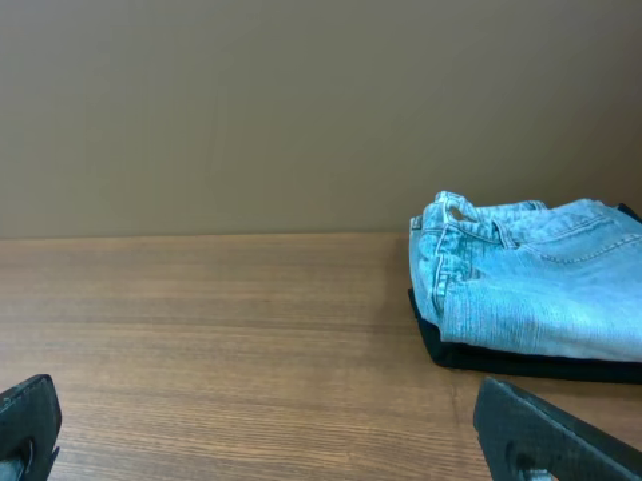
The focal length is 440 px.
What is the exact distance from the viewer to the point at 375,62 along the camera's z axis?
0.525m

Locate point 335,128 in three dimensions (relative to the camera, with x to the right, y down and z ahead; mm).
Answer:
(17, -145, 567)

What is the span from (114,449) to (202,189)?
390mm

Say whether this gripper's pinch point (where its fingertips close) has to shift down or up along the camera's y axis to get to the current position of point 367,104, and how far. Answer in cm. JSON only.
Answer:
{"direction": "up", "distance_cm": 20.5}

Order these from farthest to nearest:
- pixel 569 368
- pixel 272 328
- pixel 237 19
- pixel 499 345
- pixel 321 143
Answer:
pixel 321 143, pixel 237 19, pixel 272 328, pixel 569 368, pixel 499 345

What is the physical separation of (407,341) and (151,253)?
38.6cm

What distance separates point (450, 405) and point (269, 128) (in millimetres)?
395

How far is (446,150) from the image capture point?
575mm

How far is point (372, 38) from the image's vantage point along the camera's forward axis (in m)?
0.511

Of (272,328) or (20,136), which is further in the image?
(20,136)

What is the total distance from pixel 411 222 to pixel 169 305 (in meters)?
0.319

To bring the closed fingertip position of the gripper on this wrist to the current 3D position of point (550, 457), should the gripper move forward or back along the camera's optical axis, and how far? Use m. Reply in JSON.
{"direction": "back", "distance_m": 0.018}

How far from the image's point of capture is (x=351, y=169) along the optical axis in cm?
59.3

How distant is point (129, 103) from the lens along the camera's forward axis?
1.850ft

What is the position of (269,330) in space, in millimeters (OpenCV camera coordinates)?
(-53, 91, 434)

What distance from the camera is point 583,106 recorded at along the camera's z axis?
540 mm

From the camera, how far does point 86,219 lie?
658 mm

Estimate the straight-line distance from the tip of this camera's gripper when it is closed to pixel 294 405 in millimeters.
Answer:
267

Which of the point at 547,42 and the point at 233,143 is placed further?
the point at 233,143

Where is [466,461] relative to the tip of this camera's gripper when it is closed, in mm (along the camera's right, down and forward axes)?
(105, 112, 202)

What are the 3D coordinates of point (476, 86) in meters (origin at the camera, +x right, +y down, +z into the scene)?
(0.183, -0.184, 0.534)

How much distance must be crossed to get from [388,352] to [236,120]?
0.355 metres

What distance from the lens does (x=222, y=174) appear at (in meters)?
0.608

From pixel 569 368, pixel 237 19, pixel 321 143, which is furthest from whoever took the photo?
pixel 321 143

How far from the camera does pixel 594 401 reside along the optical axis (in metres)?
0.341

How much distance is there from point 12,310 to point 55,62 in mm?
329
